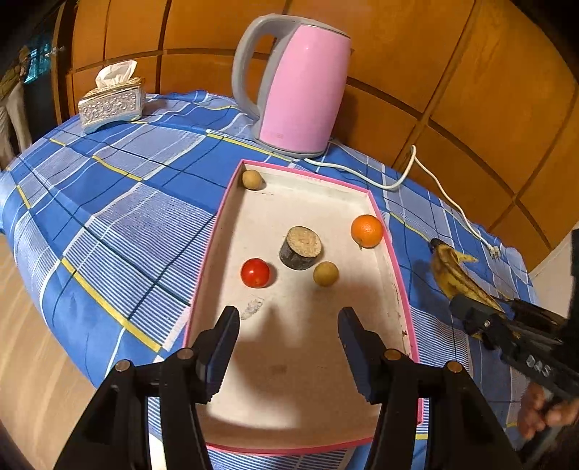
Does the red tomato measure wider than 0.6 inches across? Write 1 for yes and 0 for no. 1
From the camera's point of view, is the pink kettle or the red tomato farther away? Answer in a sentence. The pink kettle is further.
